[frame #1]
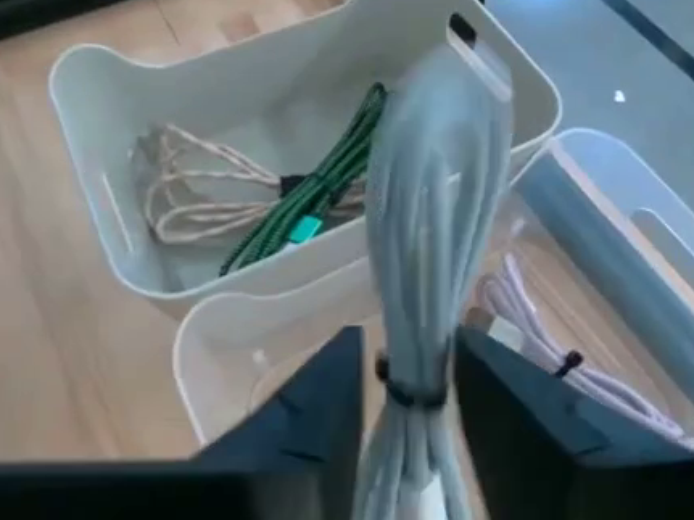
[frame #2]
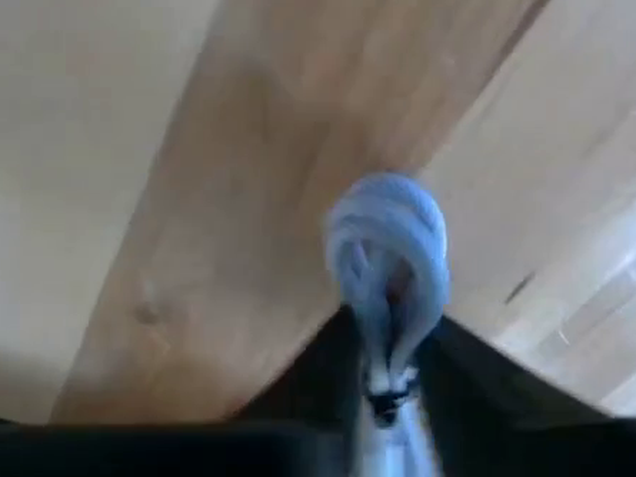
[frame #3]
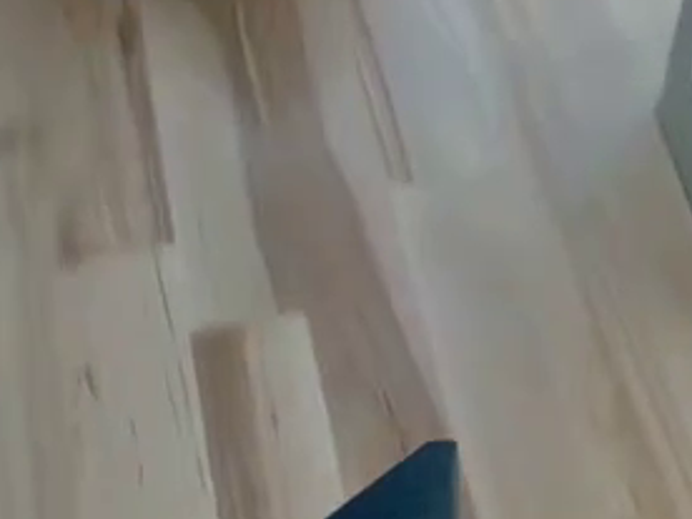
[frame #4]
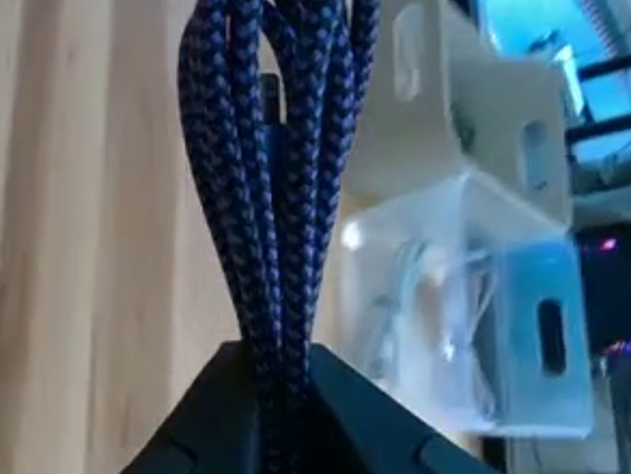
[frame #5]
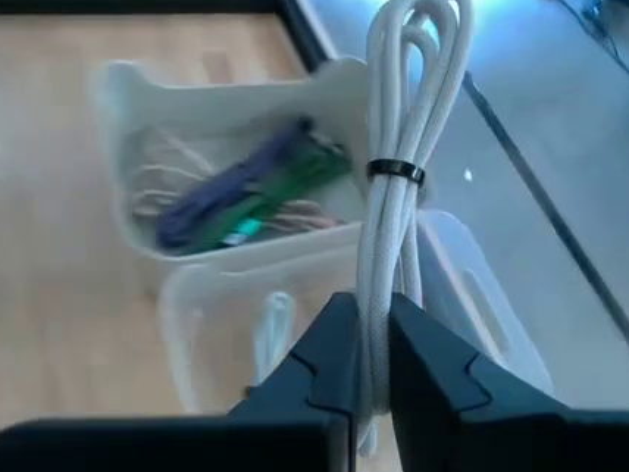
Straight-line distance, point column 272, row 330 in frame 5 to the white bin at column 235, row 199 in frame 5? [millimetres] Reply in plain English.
The distance is about 89 millimetres.
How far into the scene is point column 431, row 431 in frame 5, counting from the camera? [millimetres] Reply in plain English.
It's 66 millimetres away.
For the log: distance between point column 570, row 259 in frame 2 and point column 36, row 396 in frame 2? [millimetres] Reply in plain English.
Best guess: 125 millimetres.
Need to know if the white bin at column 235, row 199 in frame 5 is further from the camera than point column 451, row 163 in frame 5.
Nope
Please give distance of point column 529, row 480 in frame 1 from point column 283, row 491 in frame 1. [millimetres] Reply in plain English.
It comes to 40 millimetres.
